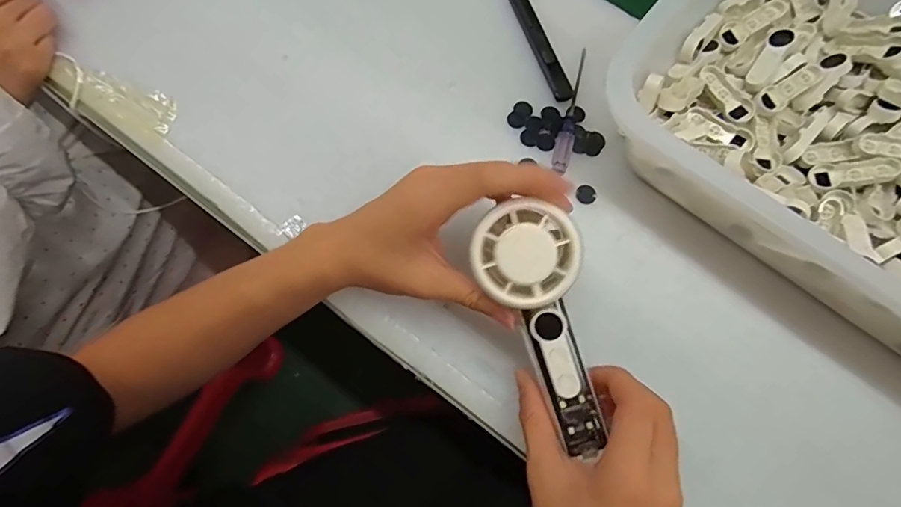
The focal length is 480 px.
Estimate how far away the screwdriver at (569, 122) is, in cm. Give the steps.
Edges: (583, 49), (558, 173)
Physical size across the view ≈ 9.9 cm
Size in pixels = √((583 − 558)² + (173 − 49)²) = 126 px
Depth = focal length × physical size ÷ size in pixels = 480 × 9.9 ÷ 126 = 37.7 cm
